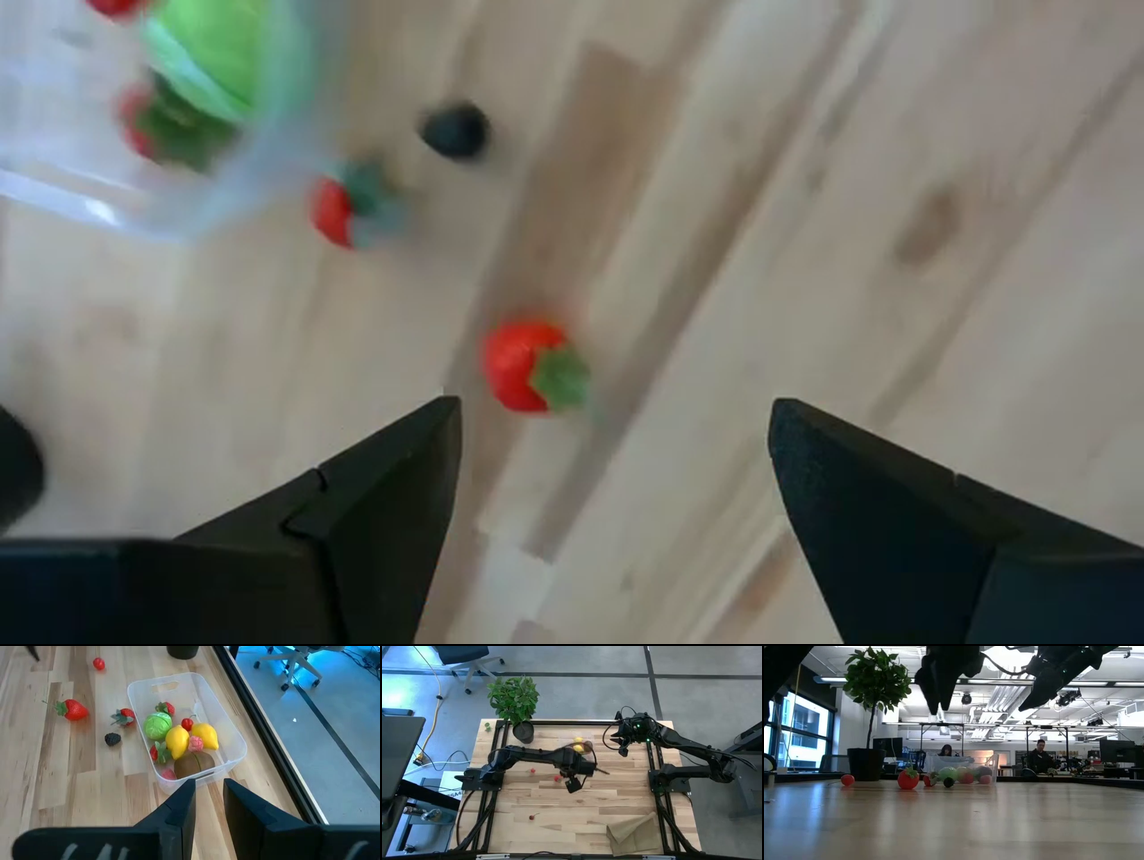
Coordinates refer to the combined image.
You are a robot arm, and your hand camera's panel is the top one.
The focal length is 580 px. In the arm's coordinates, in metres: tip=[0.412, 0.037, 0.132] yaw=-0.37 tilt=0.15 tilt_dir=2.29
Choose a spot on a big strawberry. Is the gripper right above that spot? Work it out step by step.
Big strawberry: at (533, 366)
Spot straight below the gripper: (647, 281)
Error right in the picture: about -0.043 m
Error up in the picture: about -0.028 m
Picture right, in the arm's axes = (cos(yaw), sin(yaw)) = (cos(-0.37), sin(-0.37)) = (0.932, -0.362)
Picture up, in the arm's axes = (-sin(yaw), cos(yaw)) = (0.362, 0.932)
Move = error right * picture right + error up * picture up = -0.043 * (0.932, -0.362) + (-0.028) * (0.362, 0.932) = (-0.050, -0.011) m
New position = tip + move = (0.412, 0.037) + (-0.050, -0.011) = (0.362, 0.026) m
Length of the move = sqrt((-0.050)^2 + (-0.011)^2) = 0.051 m
Lined up (within 0.02 m)? 0.051 >= 0.02, so no
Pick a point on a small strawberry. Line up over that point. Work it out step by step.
Small strawberry: at (350, 205)
Spot straight below the gripper: (647, 281)
Error right in the picture: about -0.115 m
Error up in the picture: about 0.034 m
Picture right, in the arm's axes = (cos(yaw), sin(yaw)) = (cos(-0.37), sin(-0.37)) = (0.932, -0.362)
Picture up, in the arm's axes = (-sin(yaw), cos(yaw)) = (0.362, 0.932)
Move = error right * picture right + error up * picture up = -0.115 * (0.932, -0.362) + 0.034 * (0.362, 0.932) = (-0.095, 0.073) m
New position = tip + move = (0.412, 0.037) + (-0.095, 0.073) = (0.317, 0.110) m
Length of the move = sqrt((-0.095)^2 + 0.073^2) = 0.120 m
Already lined up (within 0.02 m)? 0.120 >= 0.02, so no
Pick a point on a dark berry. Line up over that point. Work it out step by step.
Dark berry: at (455, 131)
Spot straight below the gripper: (647, 281)
Error right in the picture: about -0.073 m
Error up in the picture: about 0.060 m
Picture right, in the arm's axes = (cos(yaw), sin(yaw)) = (cos(-0.37), sin(-0.37)) = (0.932, -0.362)
Picture up, in the arm's axes = (-sin(yaw), cos(yaw)) = (0.362, 0.932)
Move = error right * picture right + error up * picture up = -0.073 * (0.932, -0.362) + 0.060 * (0.362, 0.932) = (-0.046, 0.082) m
New position = tip + move = (0.412, 0.037) + (-0.046, 0.082) = (0.366, 0.119) m
Length of the move = sqrt((-0.046)^2 + 0.082^2) = 0.094 m
Already lined up (within 0.02 m)? 0.094 >= 0.02, so no
